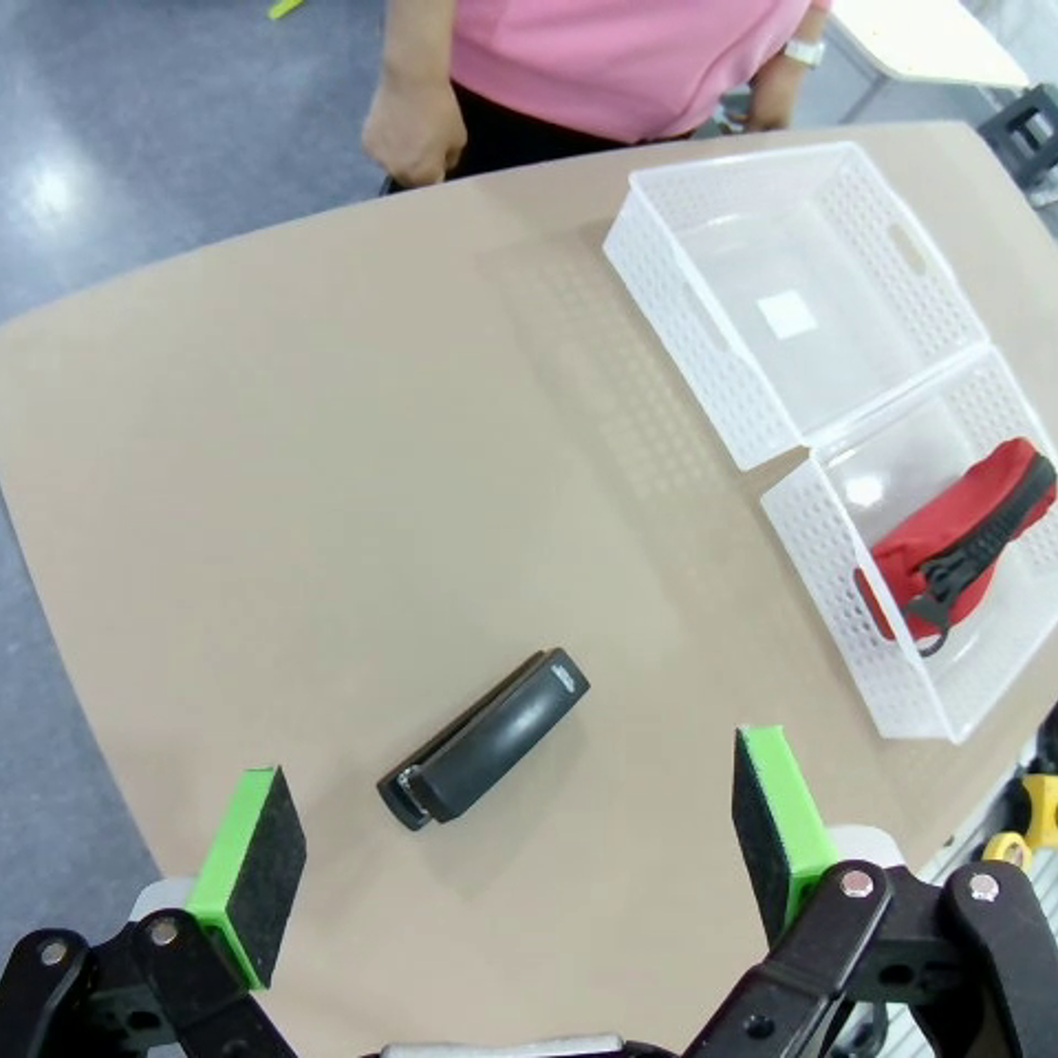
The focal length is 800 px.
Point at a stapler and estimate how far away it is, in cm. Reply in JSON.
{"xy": [486, 737], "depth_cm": 37.9}
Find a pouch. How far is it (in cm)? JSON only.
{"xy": [951, 549], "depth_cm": 45.1}
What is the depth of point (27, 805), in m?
1.097
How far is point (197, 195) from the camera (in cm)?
153.4
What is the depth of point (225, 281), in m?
0.468
